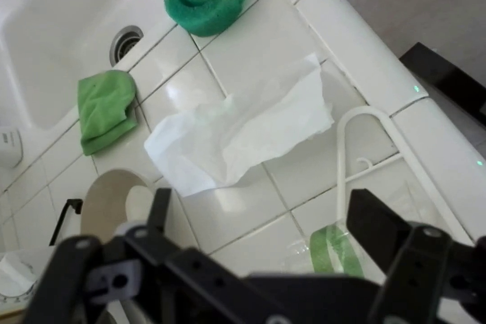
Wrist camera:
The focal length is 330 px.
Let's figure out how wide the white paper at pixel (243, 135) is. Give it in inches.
3.1
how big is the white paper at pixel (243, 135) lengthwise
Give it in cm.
18.9
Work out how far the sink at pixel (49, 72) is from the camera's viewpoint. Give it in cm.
75.8
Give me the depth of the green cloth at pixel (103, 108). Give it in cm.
45.9
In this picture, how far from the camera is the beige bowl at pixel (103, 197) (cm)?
40.5
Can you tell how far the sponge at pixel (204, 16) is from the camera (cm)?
37.4
